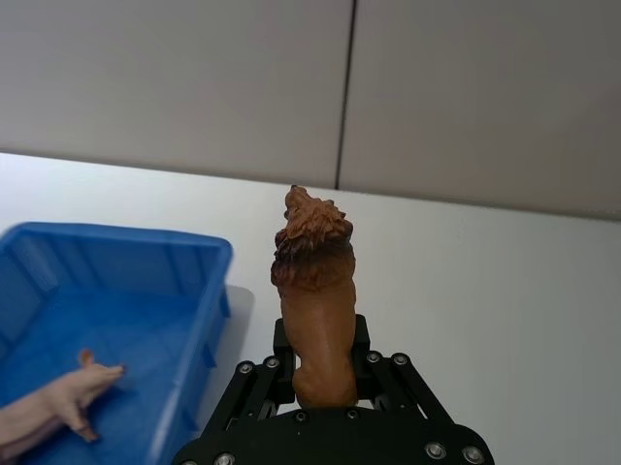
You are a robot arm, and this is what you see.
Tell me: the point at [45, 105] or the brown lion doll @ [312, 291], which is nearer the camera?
The brown lion doll @ [312, 291].
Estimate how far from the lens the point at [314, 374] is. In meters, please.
0.142 m.
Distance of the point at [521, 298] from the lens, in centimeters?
34.9 cm.
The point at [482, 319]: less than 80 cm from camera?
Yep.
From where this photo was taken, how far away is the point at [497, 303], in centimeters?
34.5 cm.
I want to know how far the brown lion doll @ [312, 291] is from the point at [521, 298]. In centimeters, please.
28.2 cm.
